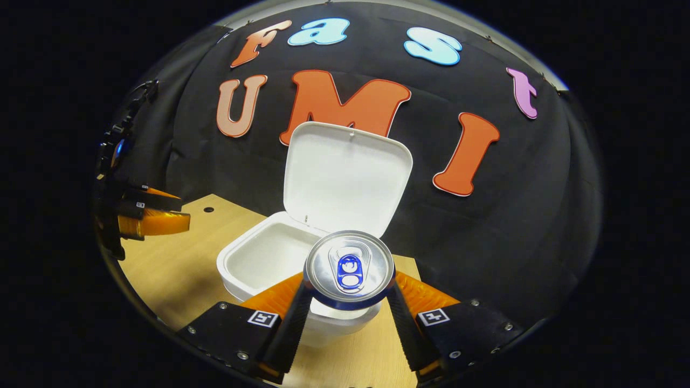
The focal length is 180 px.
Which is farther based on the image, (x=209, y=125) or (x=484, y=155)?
(x=209, y=125)

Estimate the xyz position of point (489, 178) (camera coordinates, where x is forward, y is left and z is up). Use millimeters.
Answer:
(391, -442, 69)

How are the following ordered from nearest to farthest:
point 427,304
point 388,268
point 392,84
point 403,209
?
point 427,304 < point 388,268 < point 392,84 < point 403,209

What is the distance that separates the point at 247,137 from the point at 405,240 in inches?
28.03

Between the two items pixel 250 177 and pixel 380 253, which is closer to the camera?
pixel 380 253

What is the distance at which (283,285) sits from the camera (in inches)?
4.23

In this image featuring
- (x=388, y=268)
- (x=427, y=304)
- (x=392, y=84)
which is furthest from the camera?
(x=392, y=84)

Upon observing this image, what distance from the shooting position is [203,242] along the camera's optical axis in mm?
436

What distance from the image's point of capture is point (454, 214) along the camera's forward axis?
48.1cm

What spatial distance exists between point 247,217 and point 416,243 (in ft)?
2.286

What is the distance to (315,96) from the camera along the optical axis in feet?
1.301

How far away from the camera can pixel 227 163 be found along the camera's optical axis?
0.593 metres

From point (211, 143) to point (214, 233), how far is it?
460 mm

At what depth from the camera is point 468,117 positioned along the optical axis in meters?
0.332

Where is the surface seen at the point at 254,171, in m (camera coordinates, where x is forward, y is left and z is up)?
(0.579, 0.348, 0.115)

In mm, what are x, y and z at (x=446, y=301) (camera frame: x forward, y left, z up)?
(73, -61, -71)

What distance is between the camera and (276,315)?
6.3 cm

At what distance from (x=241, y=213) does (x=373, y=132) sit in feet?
2.153

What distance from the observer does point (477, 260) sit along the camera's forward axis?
0.491 metres

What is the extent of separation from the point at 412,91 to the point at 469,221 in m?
0.491

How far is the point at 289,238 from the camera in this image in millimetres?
316

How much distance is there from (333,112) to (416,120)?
0.224 meters

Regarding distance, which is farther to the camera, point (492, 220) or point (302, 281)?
point (492, 220)
